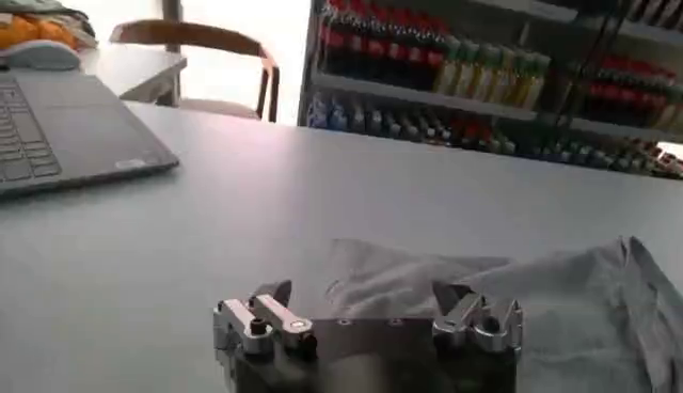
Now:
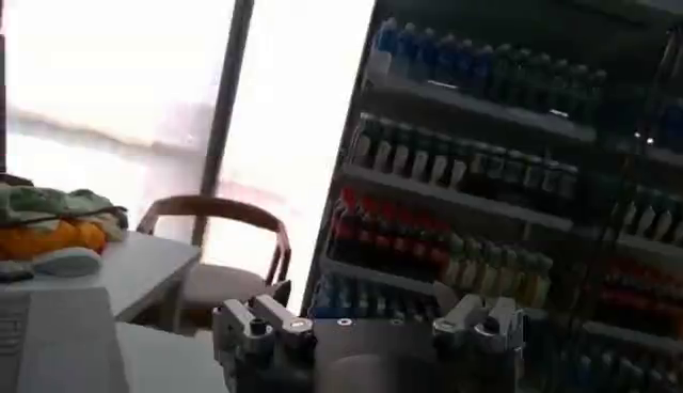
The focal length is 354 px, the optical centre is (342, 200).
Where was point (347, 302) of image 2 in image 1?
[343, 117]
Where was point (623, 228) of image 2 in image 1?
[628, 15]
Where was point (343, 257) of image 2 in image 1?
[335, 70]
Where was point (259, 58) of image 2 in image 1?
out of view
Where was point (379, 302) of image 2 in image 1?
[375, 115]
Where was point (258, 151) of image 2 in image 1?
out of view
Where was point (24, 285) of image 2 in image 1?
[2, 73]
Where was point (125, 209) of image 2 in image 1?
[85, 16]
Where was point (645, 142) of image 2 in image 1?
out of view
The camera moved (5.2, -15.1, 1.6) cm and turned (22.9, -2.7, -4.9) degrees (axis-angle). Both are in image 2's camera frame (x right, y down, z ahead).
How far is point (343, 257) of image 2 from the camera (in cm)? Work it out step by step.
Same point in image 1: (335, 70)
Lens distortion: small
Corrected for the turn = (335, 70) rotated by (-22.9, 2.7, 4.9) degrees = (356, 217)
Shift in y = 217 - 257 = -40 px
Pixels from centre = 217 - 200 = 17 px
Depth = (focal length * move down - pixels from centre * move ahead) / shift = (354 * (-15.1) - 17 * 1.6) / (-40) = (-5345.4 - 27.2) / (-40) = -5372.6 / (-40) = 134.3 cm
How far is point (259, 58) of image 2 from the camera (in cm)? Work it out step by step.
Same point in image 1: out of view, so can't triangulate
Depth by eye ~ 180.9 cm
